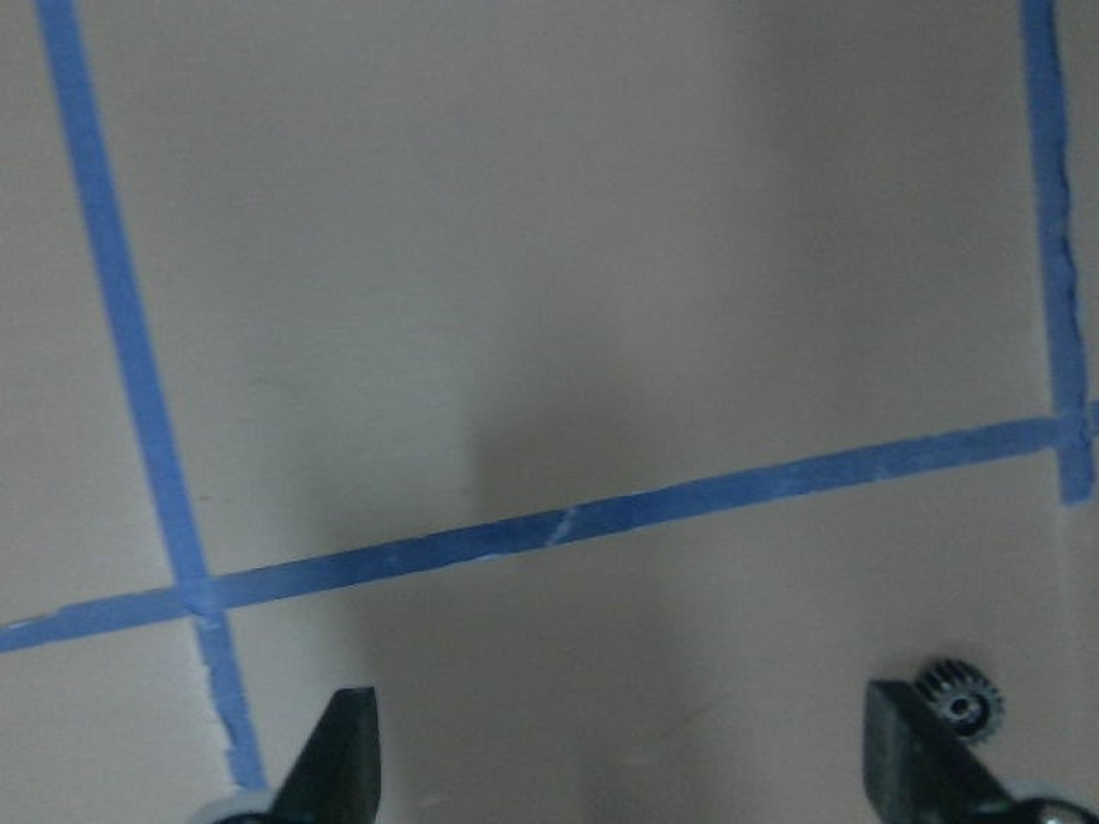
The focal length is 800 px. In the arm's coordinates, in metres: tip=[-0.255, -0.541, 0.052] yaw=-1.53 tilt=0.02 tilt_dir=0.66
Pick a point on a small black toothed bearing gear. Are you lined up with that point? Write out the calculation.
Small black toothed bearing gear: at (955, 687)
Spot straight below the gripper: (602, 596)
Offset right in the image ≈ 0.099 m
Offset up in the image ≈ -0.027 m
Image right, in the arm's axes = (cos(yaw), sin(yaw)) = (cos(-1.53), sin(-1.53)) = (0.041, -0.999)
Image up, in the arm's axes = (-sin(yaw), cos(yaw)) = (0.999, 0.041)
Move = offset right × image right + offset up × image up = 0.099 × (0.041, -0.999) + (-0.027) × (0.999, 0.041) = (-0.023, -0.100) m
Goal = tip + move = (-0.255, -0.541) + (-0.023, -0.100) = (-0.278, -0.641) m
Distance to move = √((-0.023)² + (-0.100)²) = 0.103 m
Lined up (within 0.02 m)? 0.103 ≥ 0.02, so no
